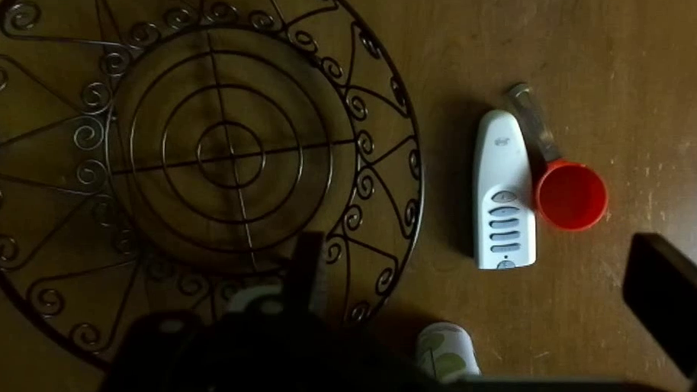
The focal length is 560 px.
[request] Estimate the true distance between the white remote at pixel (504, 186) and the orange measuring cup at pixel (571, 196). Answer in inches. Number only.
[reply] 2.0
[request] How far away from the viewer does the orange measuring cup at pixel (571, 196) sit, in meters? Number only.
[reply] 0.427
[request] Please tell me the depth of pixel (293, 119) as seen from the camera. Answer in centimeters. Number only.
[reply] 45.4
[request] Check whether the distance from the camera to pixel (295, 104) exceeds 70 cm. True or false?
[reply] False.
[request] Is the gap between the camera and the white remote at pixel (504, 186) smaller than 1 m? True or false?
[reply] True.
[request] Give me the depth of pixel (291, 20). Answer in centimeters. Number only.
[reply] 40.8
